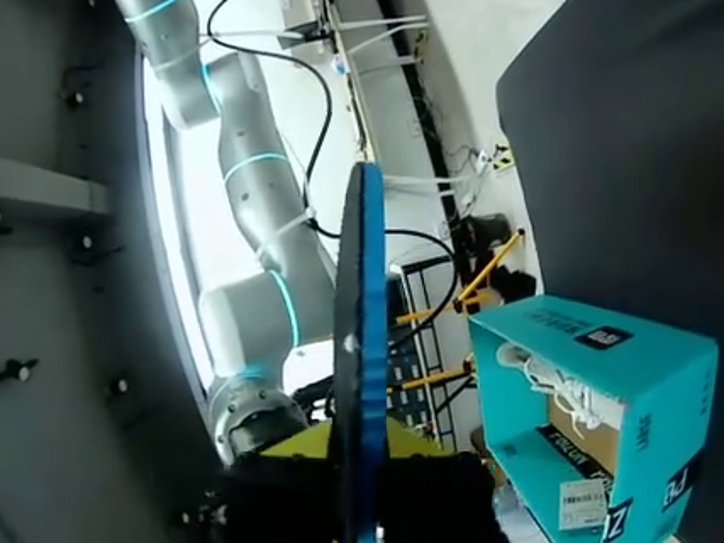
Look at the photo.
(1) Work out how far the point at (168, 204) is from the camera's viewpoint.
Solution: 279.0 cm
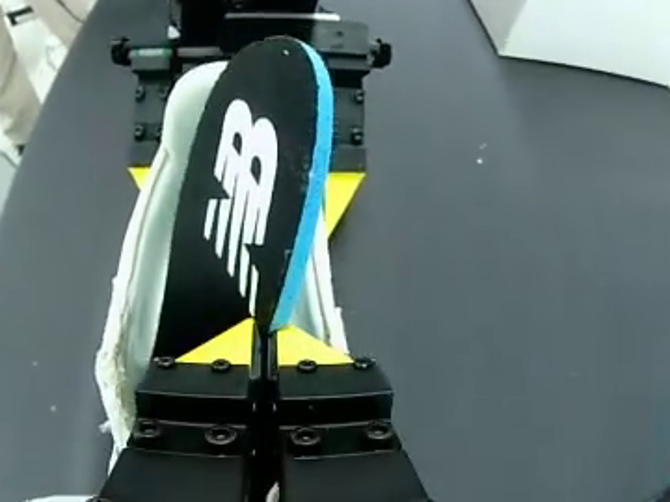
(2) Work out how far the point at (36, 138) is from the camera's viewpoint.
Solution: 23.6 cm
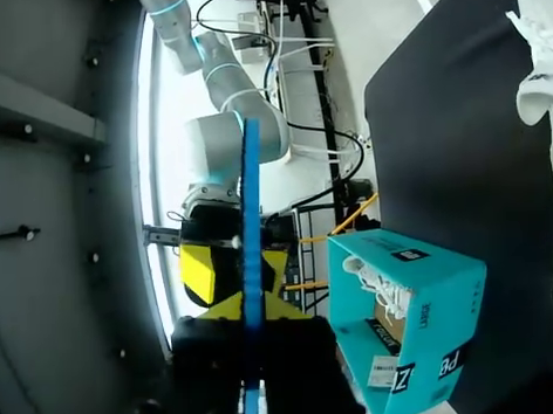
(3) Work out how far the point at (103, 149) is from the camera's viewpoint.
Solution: 276.5 cm
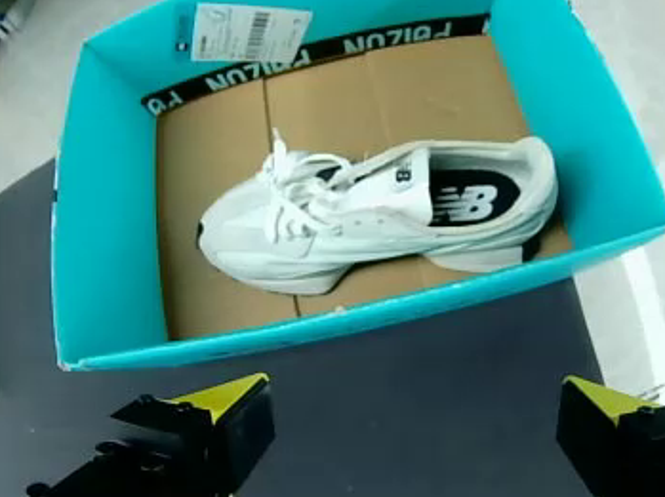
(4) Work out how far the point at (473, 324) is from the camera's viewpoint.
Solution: 32.6 cm
